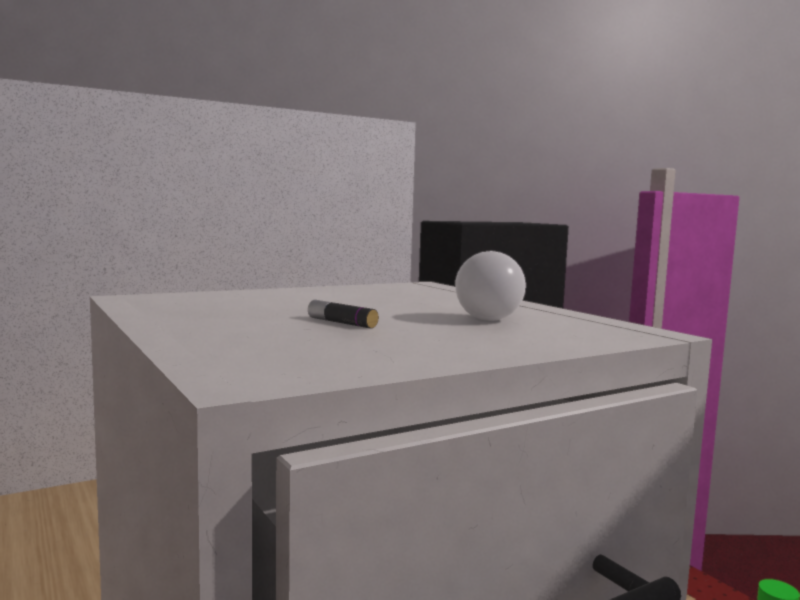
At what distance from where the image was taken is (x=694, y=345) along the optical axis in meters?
0.334

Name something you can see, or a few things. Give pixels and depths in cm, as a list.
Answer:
- ball [490,286]: 35.8 cm

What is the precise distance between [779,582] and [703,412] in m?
0.340

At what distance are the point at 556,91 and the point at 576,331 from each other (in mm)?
2173

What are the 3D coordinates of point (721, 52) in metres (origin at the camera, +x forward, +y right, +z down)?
(2.332, 1.138, -0.876)

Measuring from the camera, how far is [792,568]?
235.9 cm

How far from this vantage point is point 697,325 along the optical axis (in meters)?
2.094

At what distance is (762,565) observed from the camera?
2.374 metres

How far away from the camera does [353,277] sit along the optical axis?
1167mm

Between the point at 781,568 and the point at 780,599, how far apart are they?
2.207 metres

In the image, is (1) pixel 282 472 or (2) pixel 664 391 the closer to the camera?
(1) pixel 282 472

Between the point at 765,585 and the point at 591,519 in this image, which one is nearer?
the point at 591,519

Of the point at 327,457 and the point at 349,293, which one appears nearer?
the point at 327,457

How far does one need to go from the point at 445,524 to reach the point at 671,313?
194.9 centimetres

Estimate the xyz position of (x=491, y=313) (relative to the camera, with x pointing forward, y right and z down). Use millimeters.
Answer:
(365, 51, 7)

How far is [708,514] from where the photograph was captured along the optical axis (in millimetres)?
2584

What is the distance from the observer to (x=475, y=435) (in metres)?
0.250

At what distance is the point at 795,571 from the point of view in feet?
7.678
